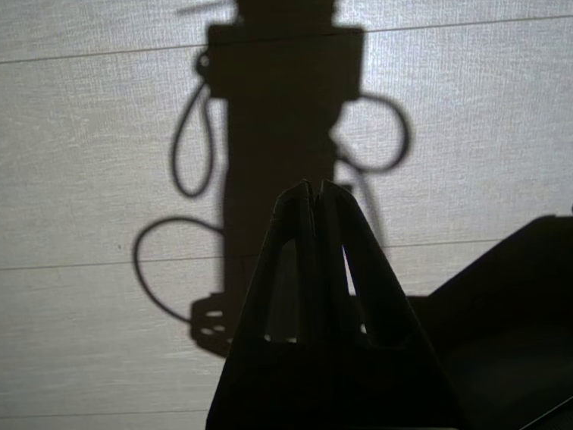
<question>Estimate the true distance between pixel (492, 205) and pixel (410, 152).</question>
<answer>Somewhere around 9.6 cm.</answer>
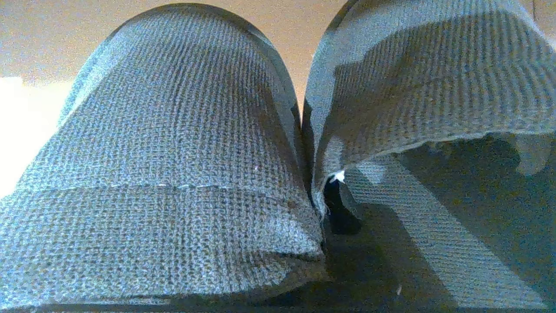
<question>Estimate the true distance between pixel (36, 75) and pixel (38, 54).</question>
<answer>Somewhere around 2.1 cm.</answer>
